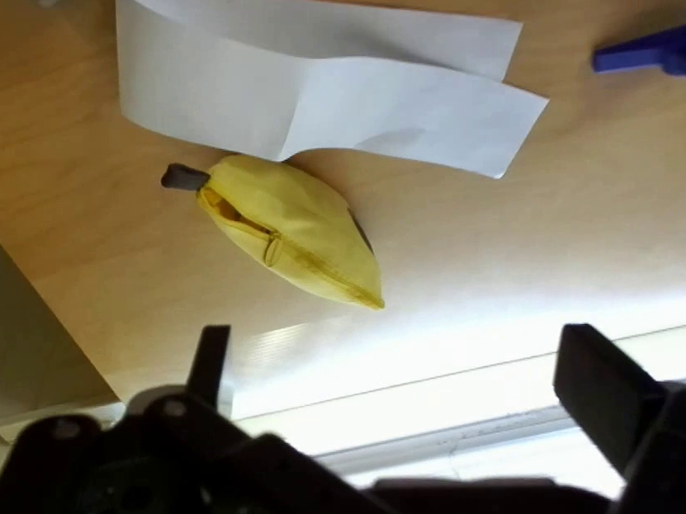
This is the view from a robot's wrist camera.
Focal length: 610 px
- Guess how far the wooden table seen at (82, 242) is from the lens. Use a full sentence.
- The depth of the wooden table seen at (82, 242) is 20.0 in.
- From this vantage point, how far off is the white paper seen at (405, 106)? Use a full sentence.
- The white paper seen at (405, 106) appears at a camera distance of 18.3 in.
- What's the difference between how far the point at (80, 224) is and how far the point at (298, 64) is from the camera? Use a full sentence.
- The point at (80, 224) is farther from the camera than the point at (298, 64) by 2.6 in.
- How far off is the yellow banana pouch seen at (298, 226) from whoever took this picture? Use a full sentence.
- Seen from the camera, the yellow banana pouch seen at (298, 226) lies at a depth of 17.8 in.
